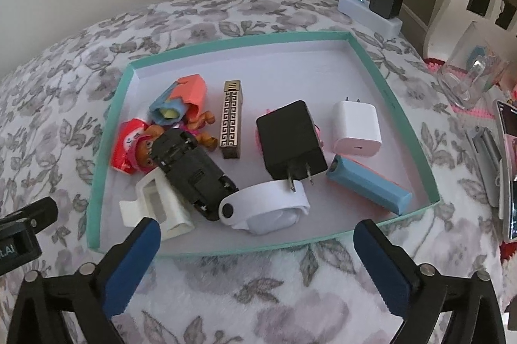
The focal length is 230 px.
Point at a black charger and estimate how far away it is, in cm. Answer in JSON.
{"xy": [291, 141], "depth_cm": 15.2}
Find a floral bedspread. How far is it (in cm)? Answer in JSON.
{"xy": [251, 319], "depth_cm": 14.0}
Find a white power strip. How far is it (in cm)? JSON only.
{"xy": [368, 15], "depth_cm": 30.5}
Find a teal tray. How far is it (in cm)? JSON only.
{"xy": [93, 186], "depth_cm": 17.3}
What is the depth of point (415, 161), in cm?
17.7
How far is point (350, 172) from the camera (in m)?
0.152
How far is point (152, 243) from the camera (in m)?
0.093
